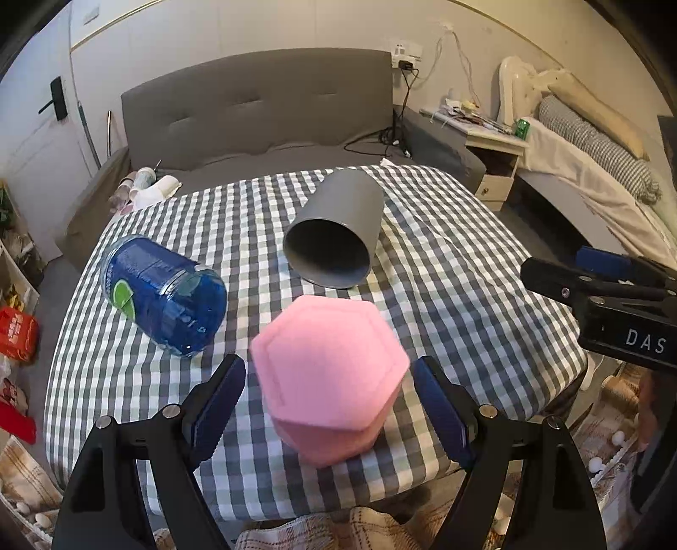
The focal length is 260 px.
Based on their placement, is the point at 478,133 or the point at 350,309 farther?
the point at 478,133

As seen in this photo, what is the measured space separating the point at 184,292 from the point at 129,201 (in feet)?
3.16

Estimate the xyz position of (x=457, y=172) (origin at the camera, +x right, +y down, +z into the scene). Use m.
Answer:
(0.414, -0.379, 0.708)

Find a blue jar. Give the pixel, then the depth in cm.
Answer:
(164, 292), 13.6 cm

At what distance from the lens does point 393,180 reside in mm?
355

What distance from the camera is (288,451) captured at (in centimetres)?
13.9

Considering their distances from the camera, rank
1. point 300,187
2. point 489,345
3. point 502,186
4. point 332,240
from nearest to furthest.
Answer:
1. point 489,345
2. point 332,240
3. point 300,187
4. point 502,186

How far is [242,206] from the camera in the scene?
0.31m

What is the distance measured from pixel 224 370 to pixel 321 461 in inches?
3.07

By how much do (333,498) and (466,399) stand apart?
107mm

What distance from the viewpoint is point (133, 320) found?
14.7 centimetres

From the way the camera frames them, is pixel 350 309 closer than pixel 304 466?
Yes

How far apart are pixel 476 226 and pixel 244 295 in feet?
0.95

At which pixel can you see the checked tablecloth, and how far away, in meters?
(444, 275), 0.237 meters

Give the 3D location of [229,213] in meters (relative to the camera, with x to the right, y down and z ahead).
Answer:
(-0.125, -0.096, 0.300)

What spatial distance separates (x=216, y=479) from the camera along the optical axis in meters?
0.12

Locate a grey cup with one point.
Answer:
[339, 228]

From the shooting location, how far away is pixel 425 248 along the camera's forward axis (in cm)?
26.0

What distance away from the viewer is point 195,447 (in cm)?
6.1

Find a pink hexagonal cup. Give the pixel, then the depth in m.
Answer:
[330, 372], 0.078 m

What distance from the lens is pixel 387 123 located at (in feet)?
3.14
